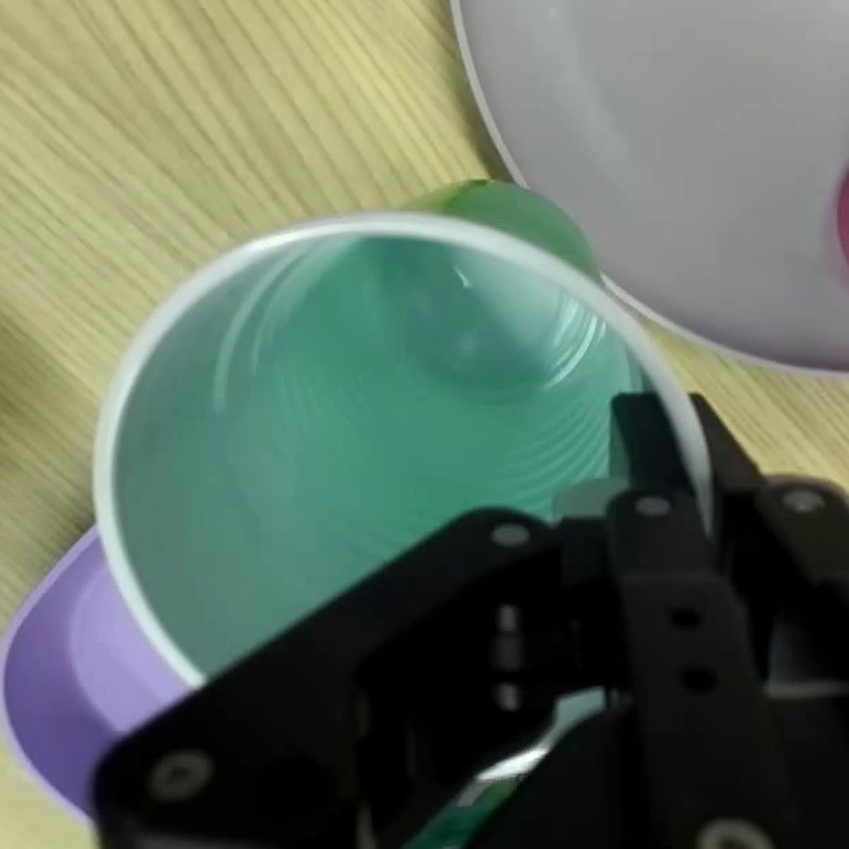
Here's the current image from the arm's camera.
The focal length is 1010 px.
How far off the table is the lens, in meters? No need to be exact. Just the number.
0.31
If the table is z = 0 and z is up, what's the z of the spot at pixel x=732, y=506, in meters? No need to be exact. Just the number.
0.19
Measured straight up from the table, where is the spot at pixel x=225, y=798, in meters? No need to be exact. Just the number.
0.25
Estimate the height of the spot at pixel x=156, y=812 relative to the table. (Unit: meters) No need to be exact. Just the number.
0.25
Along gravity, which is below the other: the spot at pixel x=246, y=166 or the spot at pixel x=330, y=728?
spot at pixel x=246, y=166
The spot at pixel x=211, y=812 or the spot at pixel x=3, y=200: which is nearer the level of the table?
spot at pixel x=3, y=200
